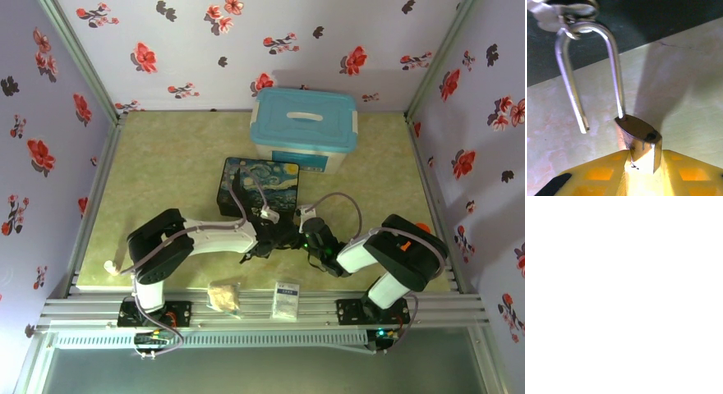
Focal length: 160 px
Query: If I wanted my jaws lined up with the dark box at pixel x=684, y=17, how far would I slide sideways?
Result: Right by 2.0 centimetres
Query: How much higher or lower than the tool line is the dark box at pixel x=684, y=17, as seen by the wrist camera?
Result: Up by 6.9 centimetres
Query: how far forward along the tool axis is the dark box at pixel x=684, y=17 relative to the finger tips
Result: 2.4 centimetres
